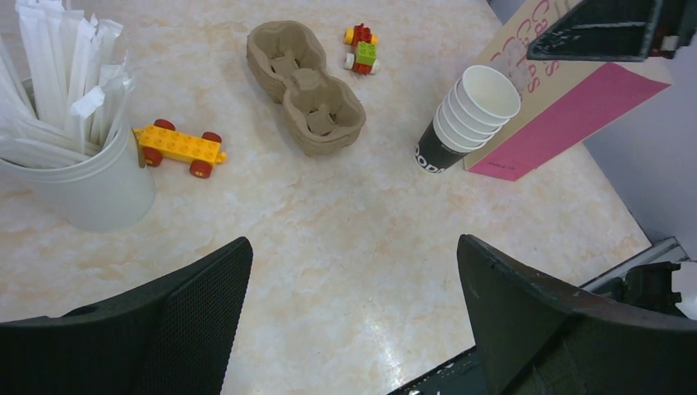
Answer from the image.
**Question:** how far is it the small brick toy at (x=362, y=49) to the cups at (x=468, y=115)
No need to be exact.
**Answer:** Somewhere around 256 mm.

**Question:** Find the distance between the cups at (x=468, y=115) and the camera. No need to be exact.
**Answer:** Close to 462 mm.

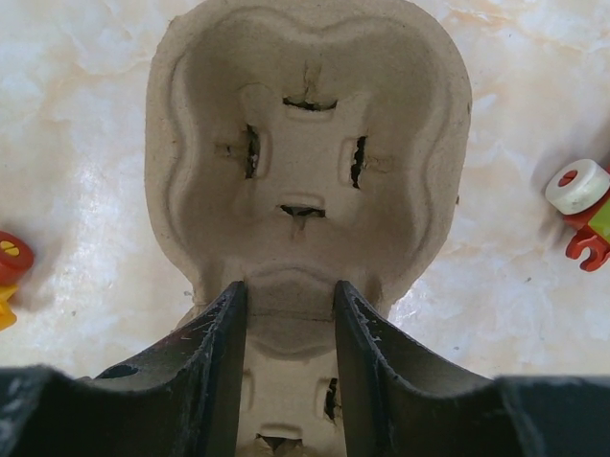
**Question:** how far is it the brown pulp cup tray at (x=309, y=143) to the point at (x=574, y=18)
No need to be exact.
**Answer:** Somewhere around 160 mm.

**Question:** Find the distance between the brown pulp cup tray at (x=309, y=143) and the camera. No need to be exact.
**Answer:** Close to 172 mm.

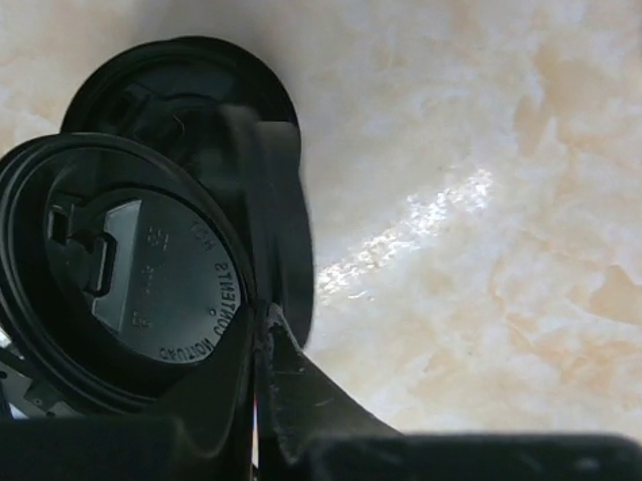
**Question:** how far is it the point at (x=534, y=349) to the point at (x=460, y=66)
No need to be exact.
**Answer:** Somewhere around 168 mm.

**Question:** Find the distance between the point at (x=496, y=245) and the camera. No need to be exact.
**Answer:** Close to 312 mm.

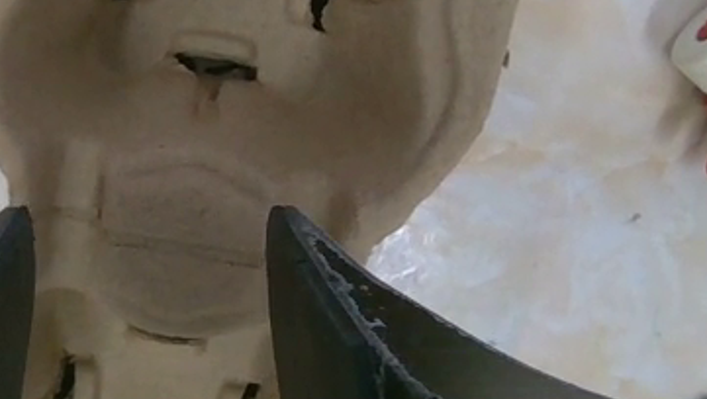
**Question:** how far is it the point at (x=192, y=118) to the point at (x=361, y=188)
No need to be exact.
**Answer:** Somewhere around 38 mm.

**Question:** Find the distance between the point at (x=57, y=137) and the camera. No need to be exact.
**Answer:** Close to 159 mm.

